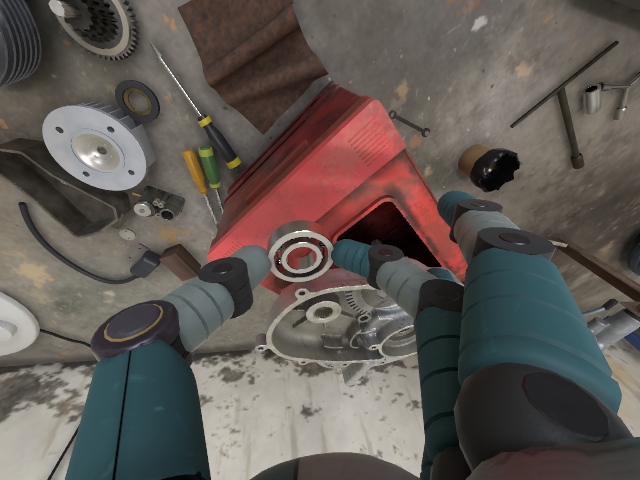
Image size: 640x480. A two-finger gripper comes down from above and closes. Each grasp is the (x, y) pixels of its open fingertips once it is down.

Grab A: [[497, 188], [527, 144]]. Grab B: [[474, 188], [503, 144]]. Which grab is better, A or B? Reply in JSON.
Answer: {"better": "B", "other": "slips"}

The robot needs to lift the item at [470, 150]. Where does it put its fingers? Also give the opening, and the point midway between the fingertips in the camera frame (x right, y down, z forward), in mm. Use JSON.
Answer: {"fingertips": [[471, 187], [507, 145]], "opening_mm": 90, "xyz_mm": [328, -142, 462]}

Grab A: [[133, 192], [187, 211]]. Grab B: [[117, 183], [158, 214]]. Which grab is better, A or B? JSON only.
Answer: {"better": "A", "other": "blocked"}

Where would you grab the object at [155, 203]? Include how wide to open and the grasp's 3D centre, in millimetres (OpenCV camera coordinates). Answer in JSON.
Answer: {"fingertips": [[142, 184], [176, 221]], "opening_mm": 82, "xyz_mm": [-288, -65, 428]}

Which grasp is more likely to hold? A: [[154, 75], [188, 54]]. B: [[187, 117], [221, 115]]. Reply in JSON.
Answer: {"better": "B", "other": "off_balance"}

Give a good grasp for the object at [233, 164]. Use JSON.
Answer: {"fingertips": [[191, 118], [212, 107]]}

